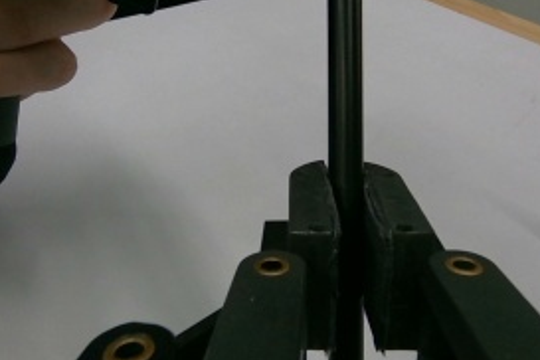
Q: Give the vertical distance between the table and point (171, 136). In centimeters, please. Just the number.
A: 0.0
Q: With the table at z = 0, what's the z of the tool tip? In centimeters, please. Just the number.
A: 10.5
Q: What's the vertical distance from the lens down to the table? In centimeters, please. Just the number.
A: 18.4
